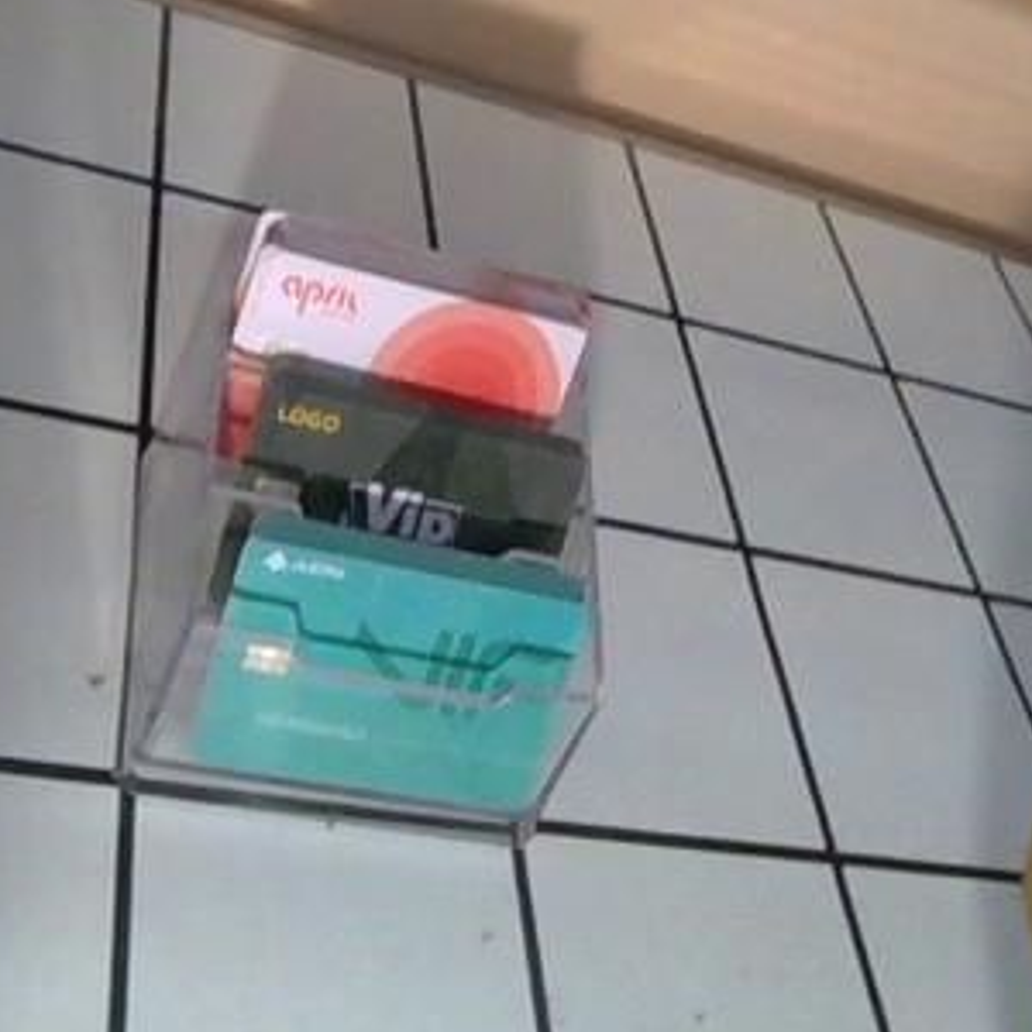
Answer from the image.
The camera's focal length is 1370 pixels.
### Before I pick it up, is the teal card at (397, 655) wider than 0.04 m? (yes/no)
yes

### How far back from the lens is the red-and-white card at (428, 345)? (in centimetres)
34.0 cm

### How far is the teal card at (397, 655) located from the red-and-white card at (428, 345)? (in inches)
3.0 in

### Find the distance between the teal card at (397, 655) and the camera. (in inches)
12.2 in

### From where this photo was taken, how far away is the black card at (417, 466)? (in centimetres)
33.2 cm

